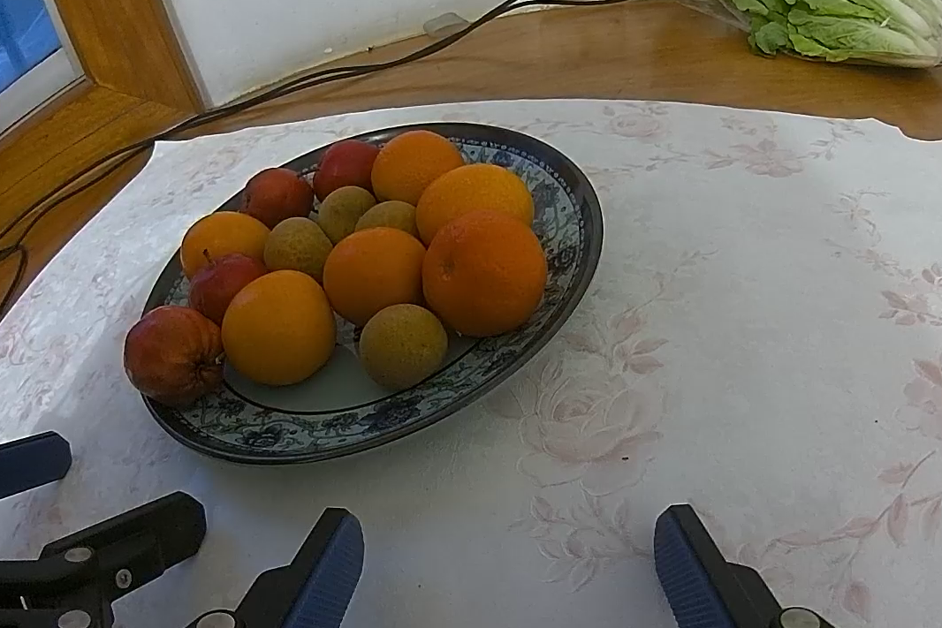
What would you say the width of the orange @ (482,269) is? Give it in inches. 1.3 in or so.
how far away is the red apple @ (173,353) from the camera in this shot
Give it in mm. Roughly 136 mm from the viewpoint.
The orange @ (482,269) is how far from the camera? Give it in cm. That's 14.0 cm.
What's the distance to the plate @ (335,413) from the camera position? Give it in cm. Estimated at 15.1 cm.
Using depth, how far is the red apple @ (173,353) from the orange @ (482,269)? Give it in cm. Around 9.3 cm.
